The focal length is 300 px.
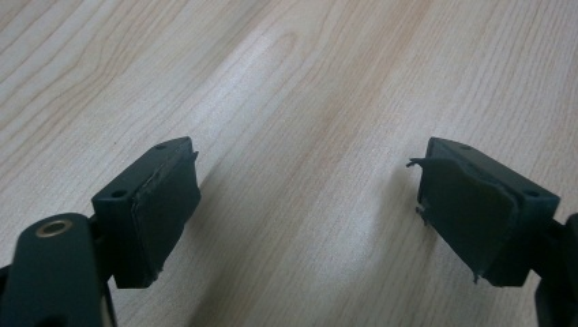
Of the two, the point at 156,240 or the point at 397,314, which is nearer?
the point at 156,240

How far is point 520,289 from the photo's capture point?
0.093 meters

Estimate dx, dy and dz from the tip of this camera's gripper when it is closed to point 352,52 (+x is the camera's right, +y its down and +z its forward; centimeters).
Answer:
(1.6, -4.8, 1.0)

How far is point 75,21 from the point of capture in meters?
0.125

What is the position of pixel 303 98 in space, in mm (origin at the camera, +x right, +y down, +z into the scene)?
(5, -25, 114)

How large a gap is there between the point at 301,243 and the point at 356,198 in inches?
0.95

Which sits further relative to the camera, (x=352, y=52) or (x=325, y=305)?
(x=352, y=52)

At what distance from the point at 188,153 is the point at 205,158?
2.1 cm

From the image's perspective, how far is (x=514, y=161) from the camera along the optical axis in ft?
0.352

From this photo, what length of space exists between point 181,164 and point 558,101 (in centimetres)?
14.2

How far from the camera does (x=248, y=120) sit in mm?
111

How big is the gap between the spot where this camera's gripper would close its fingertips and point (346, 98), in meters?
0.030

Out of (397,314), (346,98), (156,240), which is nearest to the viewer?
(156,240)

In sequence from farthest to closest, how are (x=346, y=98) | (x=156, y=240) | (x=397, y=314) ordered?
(x=346, y=98) > (x=397, y=314) > (x=156, y=240)

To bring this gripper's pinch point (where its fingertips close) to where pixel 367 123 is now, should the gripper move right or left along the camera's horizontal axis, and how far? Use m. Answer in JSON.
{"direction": "right", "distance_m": 0.019}

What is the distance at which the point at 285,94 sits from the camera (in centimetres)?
11.4

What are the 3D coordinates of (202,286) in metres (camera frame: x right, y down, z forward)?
(-0.027, 0.038, 0.092)

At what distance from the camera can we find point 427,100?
115 millimetres

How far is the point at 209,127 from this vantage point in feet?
0.360

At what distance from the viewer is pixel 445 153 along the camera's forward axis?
80 millimetres

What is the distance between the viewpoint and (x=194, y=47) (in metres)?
0.121

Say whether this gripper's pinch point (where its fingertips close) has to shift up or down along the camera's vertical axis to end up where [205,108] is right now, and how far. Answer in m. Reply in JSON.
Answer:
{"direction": "up", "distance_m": 0.023}

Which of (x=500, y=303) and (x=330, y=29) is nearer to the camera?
(x=500, y=303)

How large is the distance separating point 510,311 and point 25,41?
0.670ft

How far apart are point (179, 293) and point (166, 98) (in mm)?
70

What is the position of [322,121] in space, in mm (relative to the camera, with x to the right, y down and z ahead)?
(12, -16, 111)

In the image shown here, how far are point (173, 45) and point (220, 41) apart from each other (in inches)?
0.75
